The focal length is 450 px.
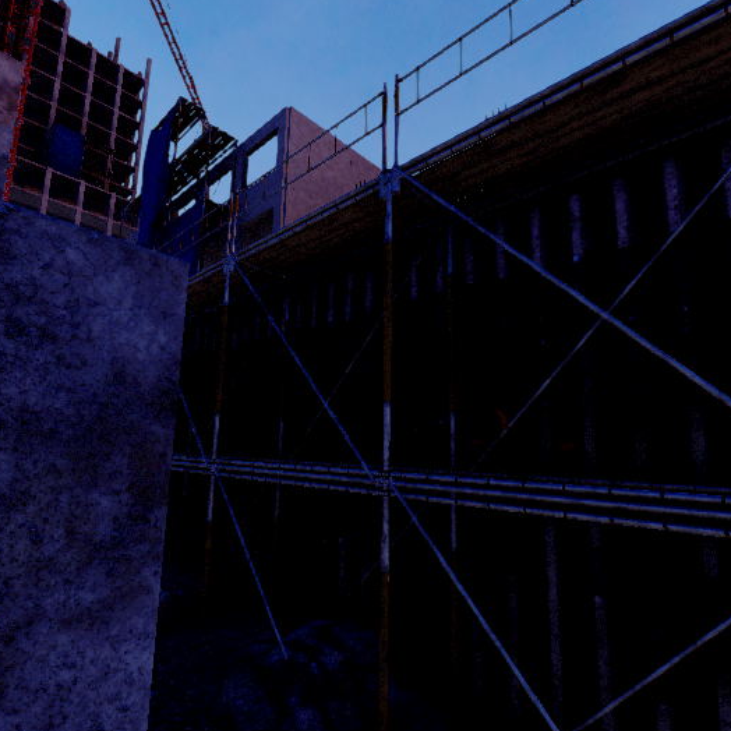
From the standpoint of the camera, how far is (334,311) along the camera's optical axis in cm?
876

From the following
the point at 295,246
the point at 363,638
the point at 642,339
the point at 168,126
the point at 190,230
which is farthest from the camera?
the point at 168,126

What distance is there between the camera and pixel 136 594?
3.35 feet

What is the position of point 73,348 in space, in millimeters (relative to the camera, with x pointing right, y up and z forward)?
(-671, 41, 980)

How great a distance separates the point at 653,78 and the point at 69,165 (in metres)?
76.0

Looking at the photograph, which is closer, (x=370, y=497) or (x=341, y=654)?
(x=341, y=654)

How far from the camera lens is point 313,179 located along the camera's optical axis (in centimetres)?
2113

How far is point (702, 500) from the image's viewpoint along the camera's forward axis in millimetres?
3346

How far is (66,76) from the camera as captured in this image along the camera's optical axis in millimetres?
66503

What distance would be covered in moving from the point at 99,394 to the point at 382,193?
5.56 m

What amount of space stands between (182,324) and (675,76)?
5.55m

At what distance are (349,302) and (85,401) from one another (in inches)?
299

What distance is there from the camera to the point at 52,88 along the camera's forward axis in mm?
63800

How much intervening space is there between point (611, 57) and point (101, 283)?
16.6ft

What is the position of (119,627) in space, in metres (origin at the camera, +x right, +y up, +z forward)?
(-0.57, -0.60, 0.99)

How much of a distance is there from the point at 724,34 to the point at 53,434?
19.0 feet

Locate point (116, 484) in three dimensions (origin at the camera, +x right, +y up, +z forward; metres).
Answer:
(-0.59, -0.28, 1.02)

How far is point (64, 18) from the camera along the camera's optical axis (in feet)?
210

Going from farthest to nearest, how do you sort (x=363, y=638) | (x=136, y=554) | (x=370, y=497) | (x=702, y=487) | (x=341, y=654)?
(x=370, y=497), (x=363, y=638), (x=341, y=654), (x=702, y=487), (x=136, y=554)

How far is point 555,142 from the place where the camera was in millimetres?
5503

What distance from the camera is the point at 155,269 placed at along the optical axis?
45.1 inches

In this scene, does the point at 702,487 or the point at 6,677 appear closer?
the point at 6,677

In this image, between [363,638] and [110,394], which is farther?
[363,638]
